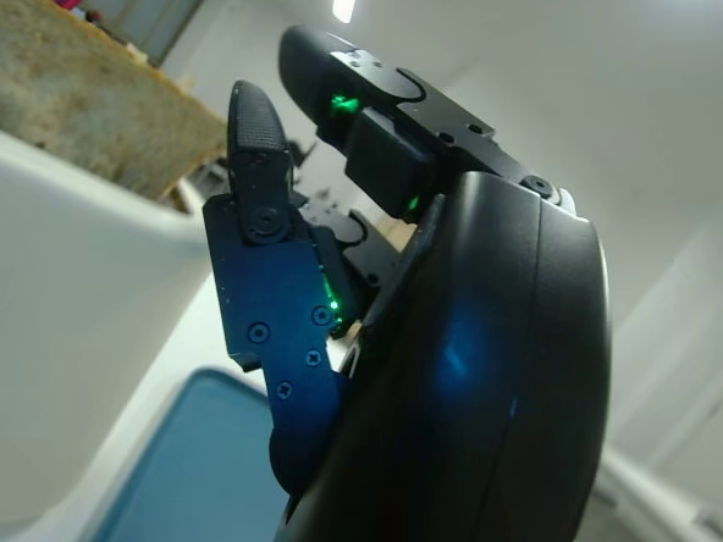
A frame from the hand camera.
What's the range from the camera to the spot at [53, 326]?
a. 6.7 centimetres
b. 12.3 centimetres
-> b.
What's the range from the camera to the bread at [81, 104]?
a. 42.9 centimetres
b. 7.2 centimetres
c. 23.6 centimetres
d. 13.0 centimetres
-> d.
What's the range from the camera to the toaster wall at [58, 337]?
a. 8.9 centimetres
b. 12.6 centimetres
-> b.
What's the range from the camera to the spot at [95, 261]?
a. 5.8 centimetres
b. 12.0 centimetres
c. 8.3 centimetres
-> b.
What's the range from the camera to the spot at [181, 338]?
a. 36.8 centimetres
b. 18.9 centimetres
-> a.
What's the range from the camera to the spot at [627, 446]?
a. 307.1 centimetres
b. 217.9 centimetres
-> a.
